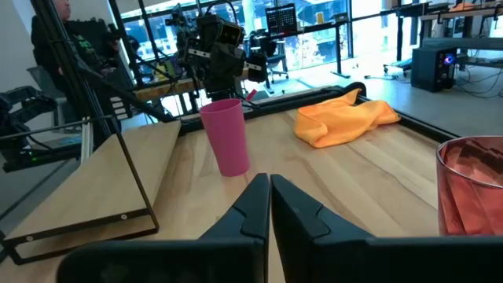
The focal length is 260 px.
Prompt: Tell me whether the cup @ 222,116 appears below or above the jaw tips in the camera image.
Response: above

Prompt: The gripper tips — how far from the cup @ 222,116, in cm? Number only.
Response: 32.8

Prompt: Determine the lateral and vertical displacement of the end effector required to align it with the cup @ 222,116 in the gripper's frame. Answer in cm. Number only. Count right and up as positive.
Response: -5.6, -5.6

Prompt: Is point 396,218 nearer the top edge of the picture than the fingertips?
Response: no

